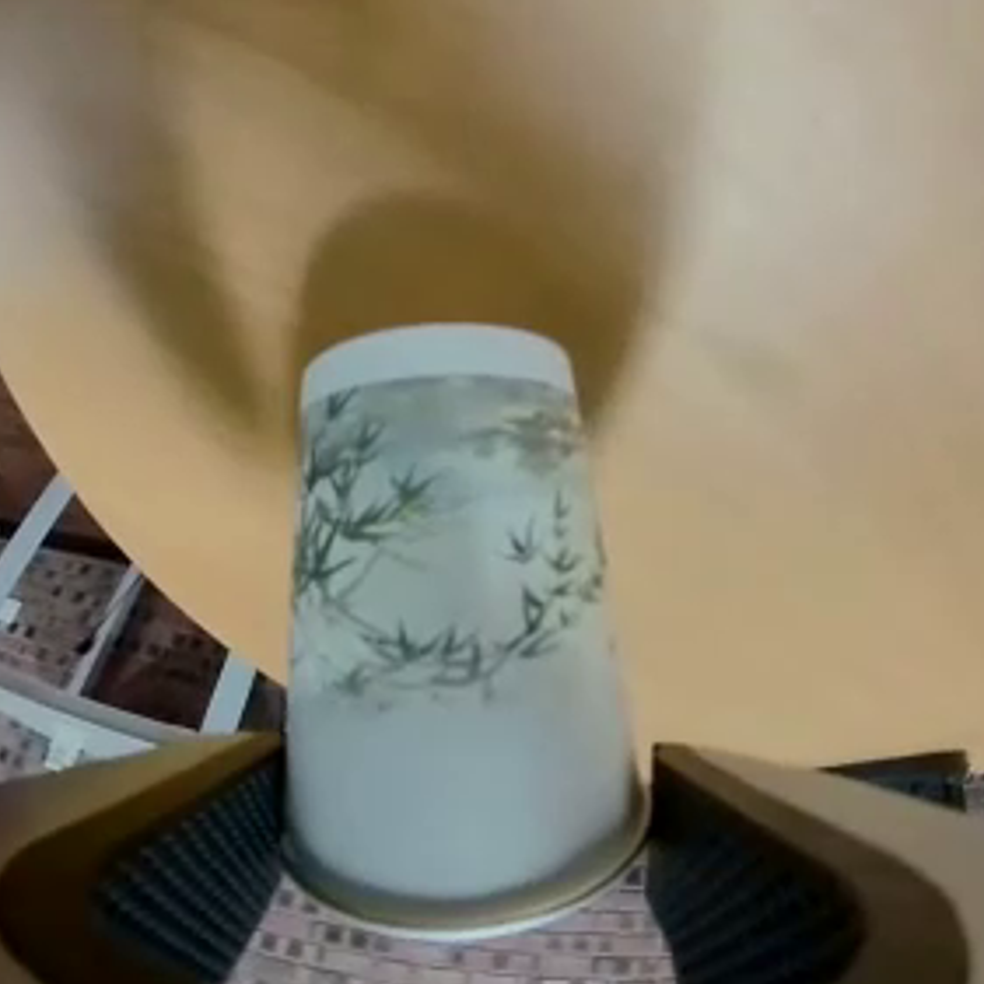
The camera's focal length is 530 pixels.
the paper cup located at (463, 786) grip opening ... 2.0in
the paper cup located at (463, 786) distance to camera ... 2.7in
